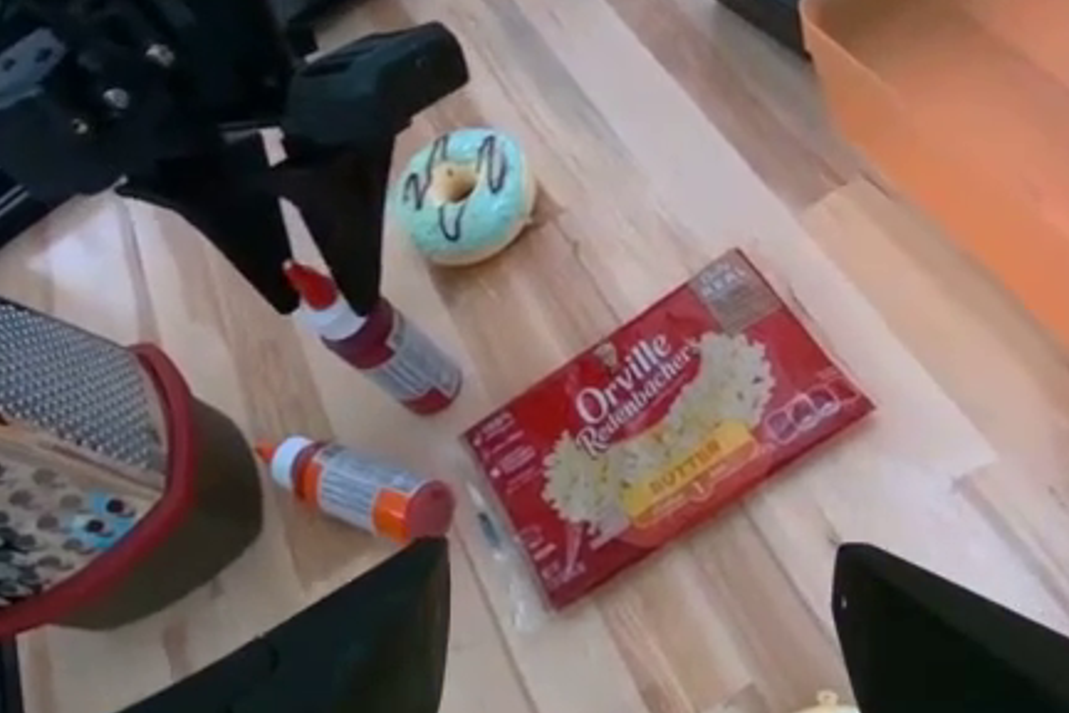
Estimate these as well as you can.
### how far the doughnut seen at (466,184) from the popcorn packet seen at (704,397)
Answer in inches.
roughly 7.5 in

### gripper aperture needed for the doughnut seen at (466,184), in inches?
roughly 2.9 in

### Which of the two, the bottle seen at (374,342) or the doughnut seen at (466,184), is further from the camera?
the doughnut

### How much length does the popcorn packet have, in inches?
roughly 6.3 in

